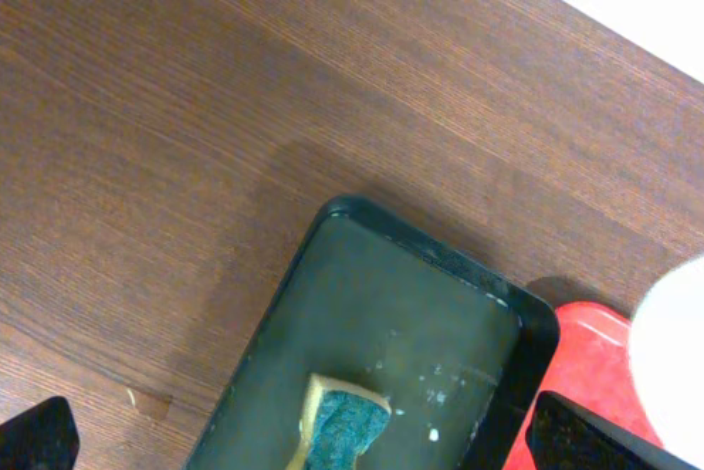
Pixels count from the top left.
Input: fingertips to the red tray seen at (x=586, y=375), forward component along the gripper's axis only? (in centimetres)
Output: 20.8 cm ahead.
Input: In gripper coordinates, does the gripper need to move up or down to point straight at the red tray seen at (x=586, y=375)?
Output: Move the gripper down.
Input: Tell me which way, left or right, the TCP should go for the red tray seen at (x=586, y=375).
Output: Right, I think.
